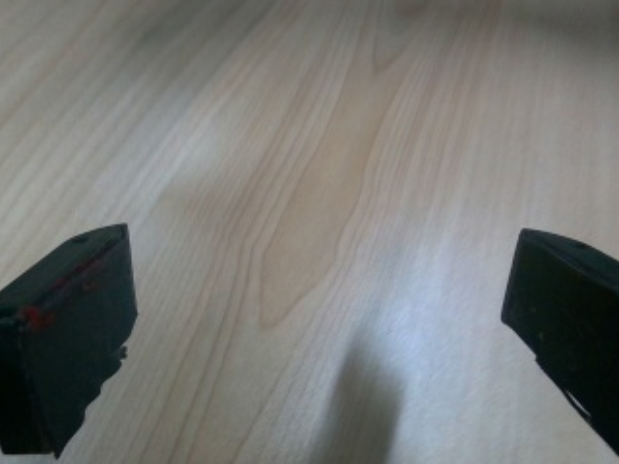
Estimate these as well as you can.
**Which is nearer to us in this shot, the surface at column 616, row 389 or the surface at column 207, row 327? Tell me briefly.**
The surface at column 616, row 389 is nearer.

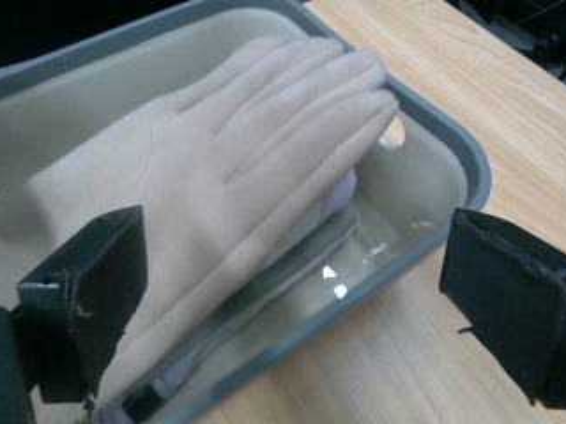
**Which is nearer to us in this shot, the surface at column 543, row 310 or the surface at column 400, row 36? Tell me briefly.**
The surface at column 543, row 310 is nearer.

